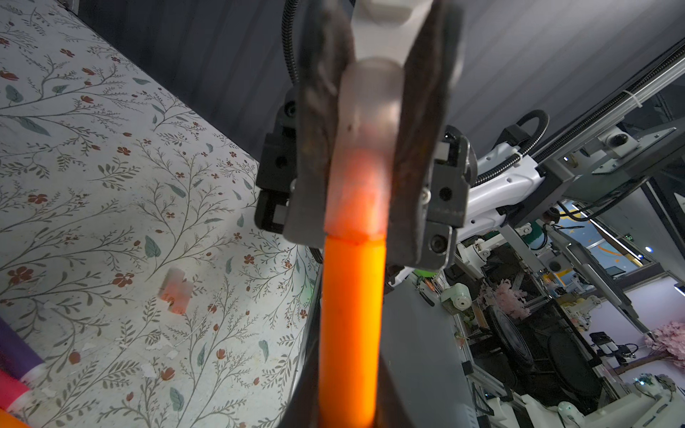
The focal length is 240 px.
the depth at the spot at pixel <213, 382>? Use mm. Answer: 283 mm from the camera.
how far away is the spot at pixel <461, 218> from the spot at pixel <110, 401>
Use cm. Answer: Roughly 34 cm in a straight line.
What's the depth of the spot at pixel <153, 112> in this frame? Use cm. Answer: Looks like 46 cm.
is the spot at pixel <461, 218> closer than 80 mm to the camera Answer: No
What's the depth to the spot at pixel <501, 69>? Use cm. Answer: Roughly 50 cm from the viewpoint.
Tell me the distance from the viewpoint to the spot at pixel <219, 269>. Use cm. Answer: That's 37 cm.
